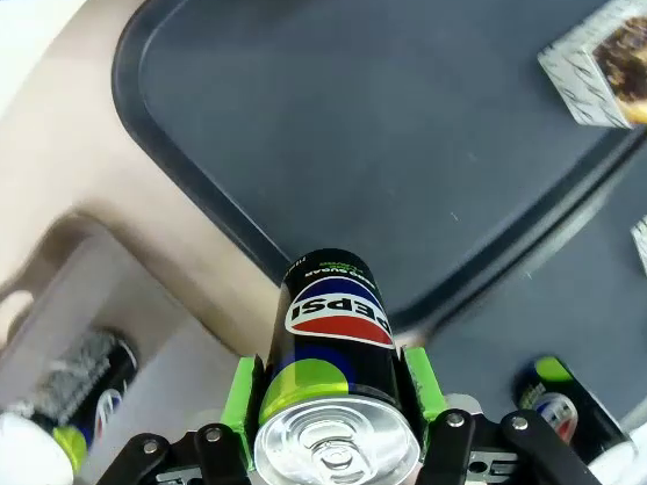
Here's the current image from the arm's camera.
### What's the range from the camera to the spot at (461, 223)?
I'd estimate 25.3 centimeters.

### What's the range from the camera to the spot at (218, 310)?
I'd estimate 26.7 centimeters.

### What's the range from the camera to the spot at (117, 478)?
I'd estimate 8.4 centimeters.

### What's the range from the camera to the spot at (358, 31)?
I'd estimate 21.7 centimeters.

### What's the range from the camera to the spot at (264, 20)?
I'd estimate 21.4 centimeters.

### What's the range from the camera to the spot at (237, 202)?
I'd estimate 24.6 centimeters.

